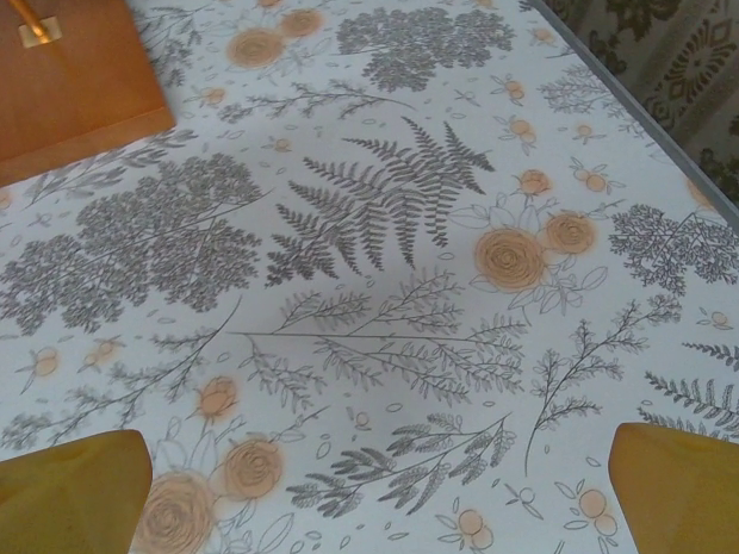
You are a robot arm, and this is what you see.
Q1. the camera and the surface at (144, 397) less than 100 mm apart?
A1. no

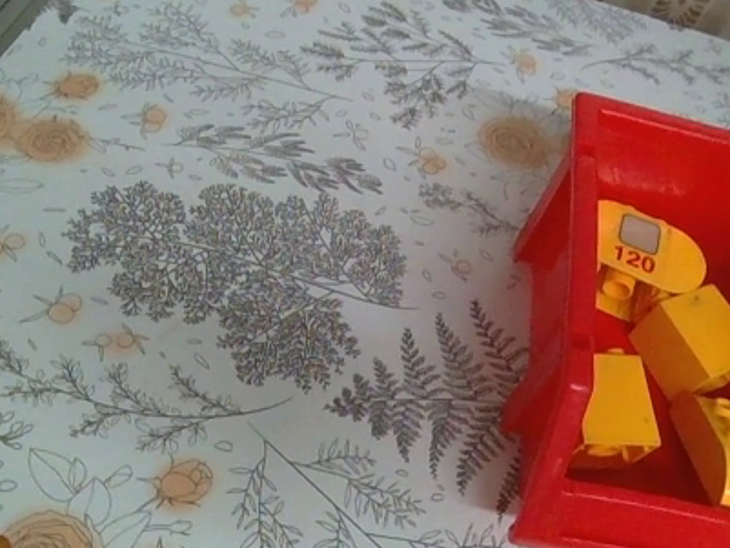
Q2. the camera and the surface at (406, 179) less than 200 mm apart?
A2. no

